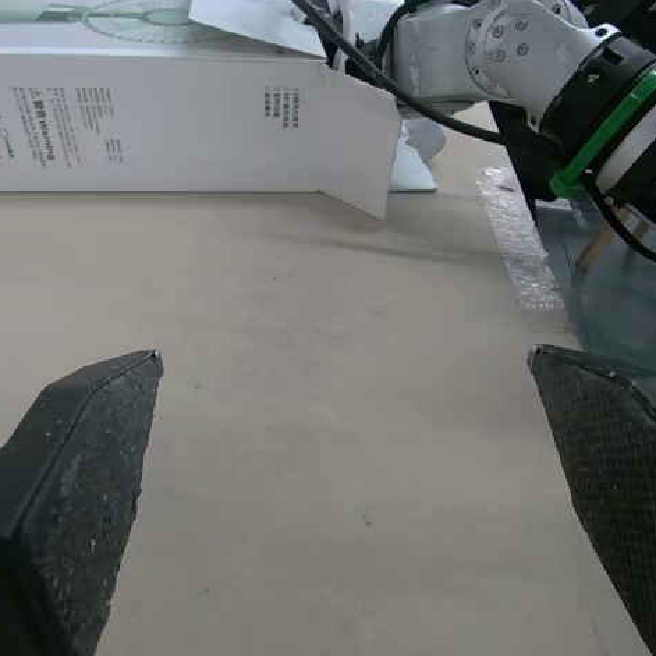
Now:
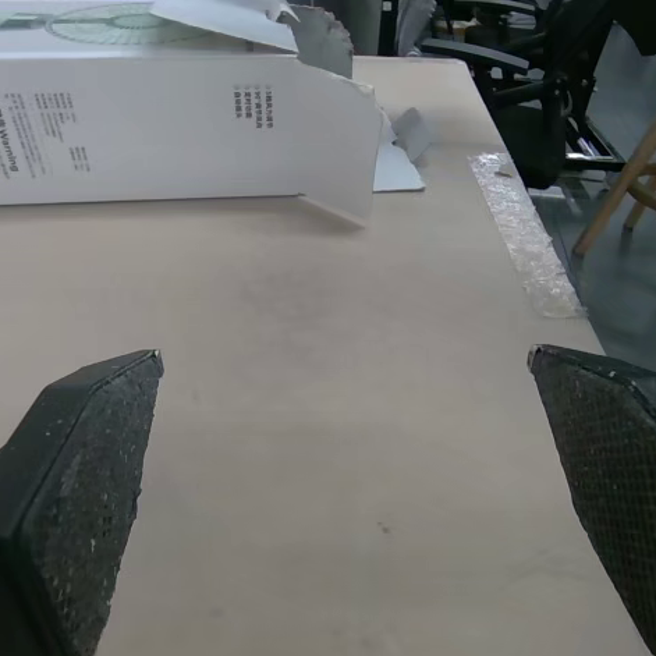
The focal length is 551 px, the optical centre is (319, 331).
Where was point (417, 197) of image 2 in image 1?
[427, 199]
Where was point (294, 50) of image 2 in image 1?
[322, 56]
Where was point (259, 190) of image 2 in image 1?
[280, 188]
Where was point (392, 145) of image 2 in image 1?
[405, 144]
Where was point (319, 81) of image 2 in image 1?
[343, 87]
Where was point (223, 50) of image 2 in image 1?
[254, 54]
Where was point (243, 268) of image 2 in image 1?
[263, 260]
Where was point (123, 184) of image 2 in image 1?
[151, 176]
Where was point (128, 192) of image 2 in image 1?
[156, 184]
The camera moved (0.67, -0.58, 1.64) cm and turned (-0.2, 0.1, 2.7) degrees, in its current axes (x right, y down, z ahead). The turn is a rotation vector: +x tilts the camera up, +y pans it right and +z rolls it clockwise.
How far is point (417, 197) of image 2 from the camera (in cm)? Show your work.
In image 1: (427, 199)
Lens distortion: small
Without the rotation = (427, 199) rotated by (0.2, -0.1, -2.7) degrees = (420, 192)
Parallax in y = 192 - 197 = -5 px, too small to triangulate
Estimated depth ~ 36.3 cm
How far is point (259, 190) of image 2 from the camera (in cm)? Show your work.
In image 1: (280, 188)
Lens distortion: small
Without the rotation = (280, 188) rotated by (0.2, -0.1, -2.7) degrees = (272, 188)
Parallax in x = 272 - 259 = 13 px
Pixels from centre = 272 - 319 = -47 px
Depth = (focal length * move right - pixels from centre * move ahead) / parallax = (551 * 0.67 - (-47) * 1.64) / 13 = (369.17 - (-77.08)) / 13 = 446.25 / 13 = 34.3 cm
